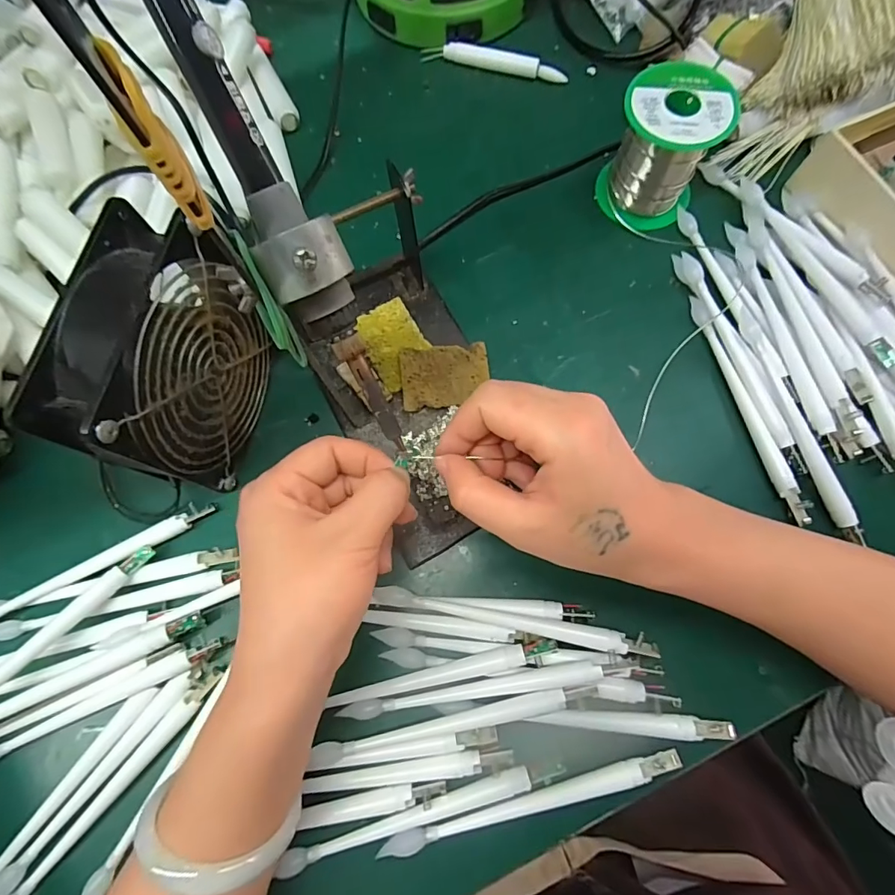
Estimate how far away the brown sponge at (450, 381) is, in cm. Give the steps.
Endpoints: (401, 381), (489, 372)
Physical size ≈ 5.7 cm
Size in pixels = √((489 - 401)² + (381 - 372)²) = 88 px
Focal length ≈ 460 px
Depth = focal length · physical size / size in pixels = 460 · 5.7 / 88 = 29.8 cm
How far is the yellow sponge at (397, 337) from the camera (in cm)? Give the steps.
Endpoints: (362, 314), (401, 390)
Physical size ≈ 5.6 cm
Size in pixels = √((401 - 362)² + (390 - 314)²) = 85 px
Depth = focal length · physical size / size in pixels = 460 · 5.6 / 85 = 30.3 cm
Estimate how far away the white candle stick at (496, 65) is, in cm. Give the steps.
Endpoints: (424, 51), (568, 78)
Physical size ≈ 11.8 cm
Size in pixels = √((568 - 424)² + (78 - 51)²) = 147 px
Depth = focal length · physical size / size in pixels = 460 · 11.8 / 147 = 36.9 cm
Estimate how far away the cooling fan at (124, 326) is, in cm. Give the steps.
Endpoints: (178, 211), (92, 456)
Physical size ≈ 13.9 cm
Size in pixels = √((178 - 92)² + (456 - 211)²) = 260 px
Depth = focal length · physical size / size in pixels = 460 · 13.9 / 260 = 24.6 cm
